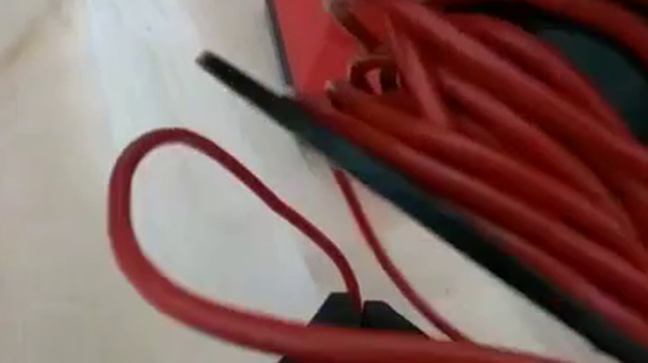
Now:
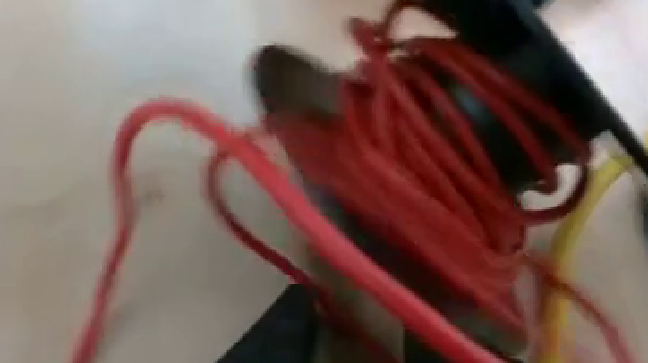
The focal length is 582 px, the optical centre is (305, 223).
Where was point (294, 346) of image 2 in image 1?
on the gripper
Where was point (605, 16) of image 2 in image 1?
hidden
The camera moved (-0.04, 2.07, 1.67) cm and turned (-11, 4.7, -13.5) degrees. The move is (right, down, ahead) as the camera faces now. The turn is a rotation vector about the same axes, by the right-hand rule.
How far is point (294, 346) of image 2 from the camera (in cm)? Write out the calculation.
In image 1: it moves with the camera, so can't triangulate
Depth ≈ 8.3 cm
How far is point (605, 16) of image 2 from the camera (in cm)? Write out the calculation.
In image 1: hidden, so can't triangulate
Depth ≈ 17.0 cm
